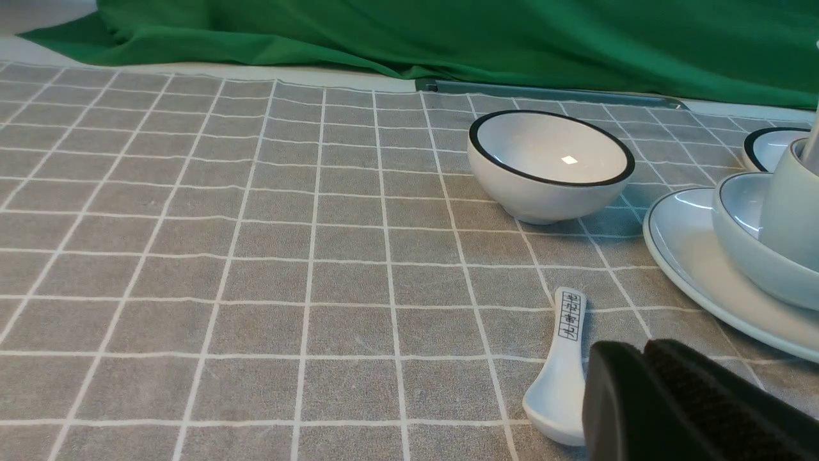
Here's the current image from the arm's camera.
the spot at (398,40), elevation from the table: 3 centimetres
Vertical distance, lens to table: 22 centimetres
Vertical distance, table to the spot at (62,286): 0 centimetres
